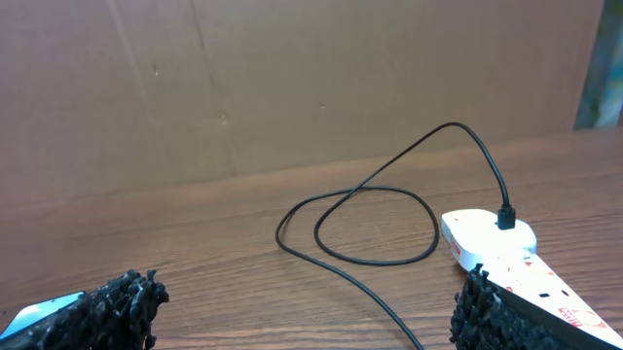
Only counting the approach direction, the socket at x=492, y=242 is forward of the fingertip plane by 16.5 centimetres.
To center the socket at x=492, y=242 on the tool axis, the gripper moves 16.7 centimetres right and 10.6 centimetres down.
